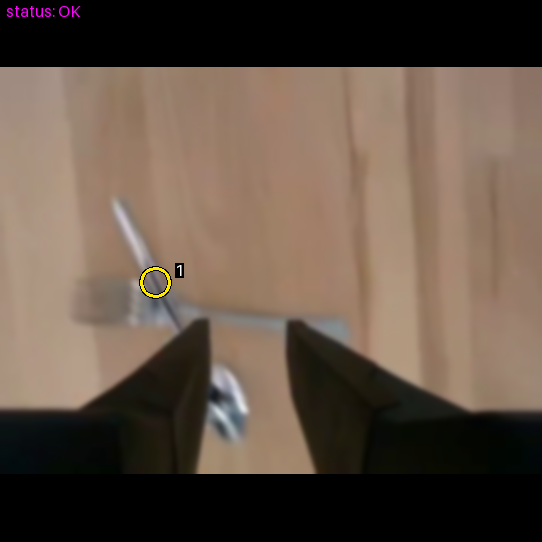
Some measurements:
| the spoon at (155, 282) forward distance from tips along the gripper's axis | 123 mm |
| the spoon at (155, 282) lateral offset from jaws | 52 mm left |
